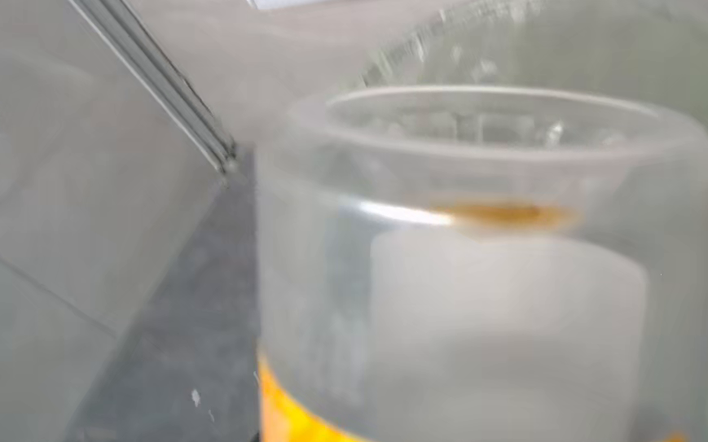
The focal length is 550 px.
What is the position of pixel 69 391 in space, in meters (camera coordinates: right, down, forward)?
(-0.334, 0.184, 0.822)

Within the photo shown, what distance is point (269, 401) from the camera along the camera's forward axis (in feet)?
0.254

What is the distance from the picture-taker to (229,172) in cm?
95.3

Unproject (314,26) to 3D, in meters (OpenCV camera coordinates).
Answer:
(-0.045, -0.225, 0.669)

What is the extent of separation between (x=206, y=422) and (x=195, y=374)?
59 mm

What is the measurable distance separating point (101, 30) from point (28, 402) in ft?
1.413

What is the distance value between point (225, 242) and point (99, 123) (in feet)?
0.730

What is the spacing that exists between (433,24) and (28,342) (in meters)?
0.634

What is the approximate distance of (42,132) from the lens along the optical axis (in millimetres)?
752

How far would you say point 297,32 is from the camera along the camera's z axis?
0.691m

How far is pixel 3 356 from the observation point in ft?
2.476

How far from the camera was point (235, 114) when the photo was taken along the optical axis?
2.923ft

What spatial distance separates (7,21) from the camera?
70.5cm

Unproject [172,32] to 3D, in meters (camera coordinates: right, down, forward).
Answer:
(-0.237, -0.247, 0.788)

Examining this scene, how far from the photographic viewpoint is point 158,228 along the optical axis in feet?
2.934

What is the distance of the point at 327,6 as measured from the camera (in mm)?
634
